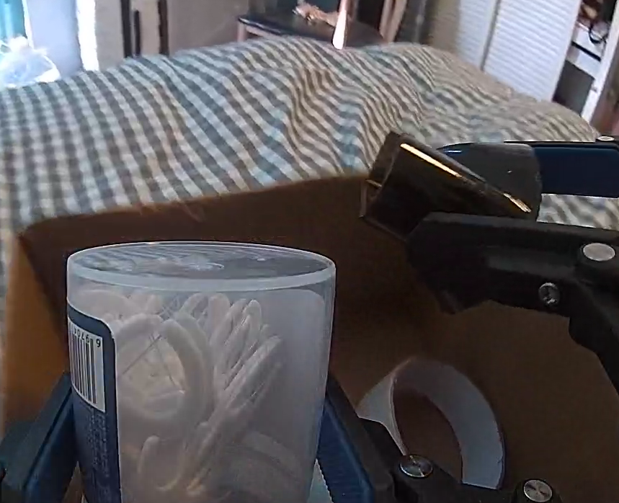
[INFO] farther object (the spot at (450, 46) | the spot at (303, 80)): The spot at (450, 46)
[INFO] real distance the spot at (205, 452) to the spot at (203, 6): 195.4 cm
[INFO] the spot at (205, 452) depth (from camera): 7.7 cm
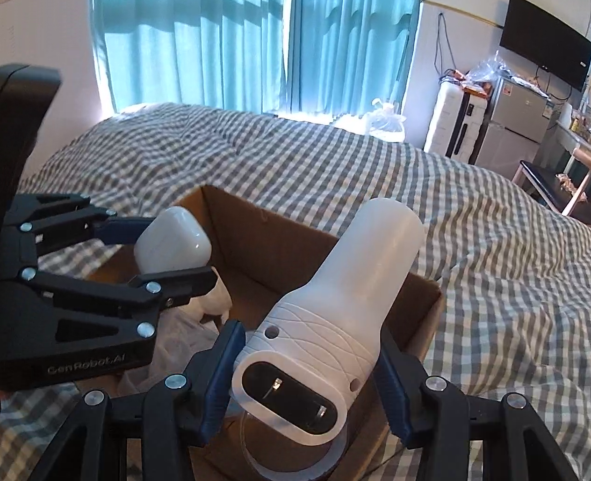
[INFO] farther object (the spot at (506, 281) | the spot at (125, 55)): The spot at (125, 55)
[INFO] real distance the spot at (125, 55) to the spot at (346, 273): 119.2 cm
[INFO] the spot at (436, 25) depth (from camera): 137.0 cm
